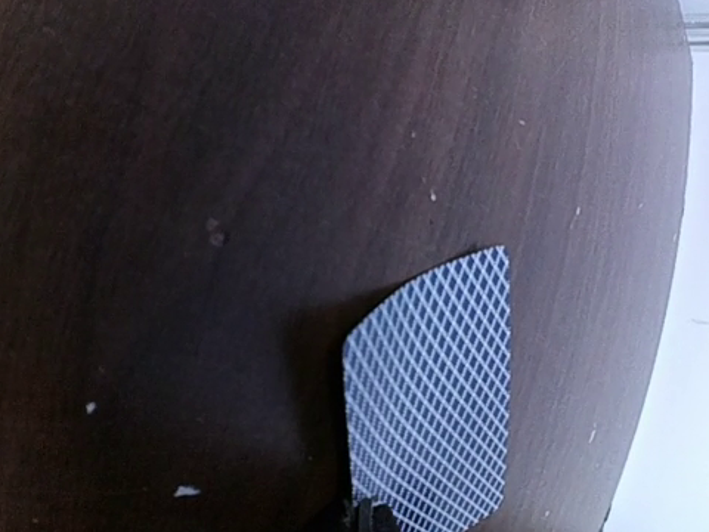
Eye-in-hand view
<question>Give me the depth of the surface at column 231, row 87. Answer in inches.</question>
<answer>2.6 inches</answer>
<question>The surface at column 432, row 470 is how far from the camera, in inches?</question>
<answer>4.4 inches</answer>
<question>How do the surface at column 297, row 266 and the surface at column 643, row 444 compare, which is closer to the camera?</question>
<answer>The surface at column 297, row 266</answer>
<question>Find out if the surface at column 333, row 331 is farther than 2 inches from the camera
(yes/no)</question>
<answer>Yes</answer>
<question>What's the z-distance of the surface at column 160, row 37 from the camera, in inches?</question>
<answer>2.2 inches</answer>
